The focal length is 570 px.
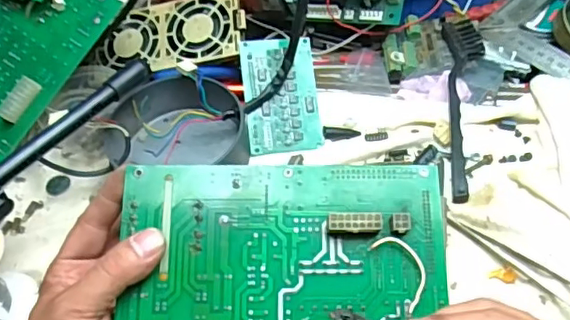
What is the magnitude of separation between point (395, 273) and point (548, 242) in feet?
0.364

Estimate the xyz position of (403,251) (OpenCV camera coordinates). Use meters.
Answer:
(0.070, 0.054, 0.339)

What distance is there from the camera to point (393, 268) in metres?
0.336

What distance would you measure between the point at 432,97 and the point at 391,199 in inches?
6.52

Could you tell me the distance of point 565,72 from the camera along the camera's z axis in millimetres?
479

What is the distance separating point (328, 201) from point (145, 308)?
0.124 meters

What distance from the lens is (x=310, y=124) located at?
468 mm

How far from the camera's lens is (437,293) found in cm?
33.2

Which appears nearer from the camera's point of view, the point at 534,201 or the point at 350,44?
the point at 534,201

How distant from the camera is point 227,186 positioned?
1.142ft

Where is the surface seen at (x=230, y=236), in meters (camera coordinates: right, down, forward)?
(-0.032, 0.045, 0.341)

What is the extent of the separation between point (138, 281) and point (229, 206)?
0.067 meters

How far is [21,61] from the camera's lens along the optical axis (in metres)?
0.458

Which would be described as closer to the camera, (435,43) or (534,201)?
(534,201)

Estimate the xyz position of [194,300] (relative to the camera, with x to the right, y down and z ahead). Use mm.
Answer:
(-52, 80, 330)

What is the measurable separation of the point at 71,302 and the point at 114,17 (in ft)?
0.774

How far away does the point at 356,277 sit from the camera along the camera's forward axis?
0.335 m

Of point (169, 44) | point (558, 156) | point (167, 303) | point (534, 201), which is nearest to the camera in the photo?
point (167, 303)

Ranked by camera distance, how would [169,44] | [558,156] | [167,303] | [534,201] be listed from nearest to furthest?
[167,303] < [534,201] < [558,156] < [169,44]

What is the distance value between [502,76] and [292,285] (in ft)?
0.932

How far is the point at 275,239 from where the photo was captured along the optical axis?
1.116ft

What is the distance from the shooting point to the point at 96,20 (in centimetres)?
44.8

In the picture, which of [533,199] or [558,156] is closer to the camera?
[533,199]
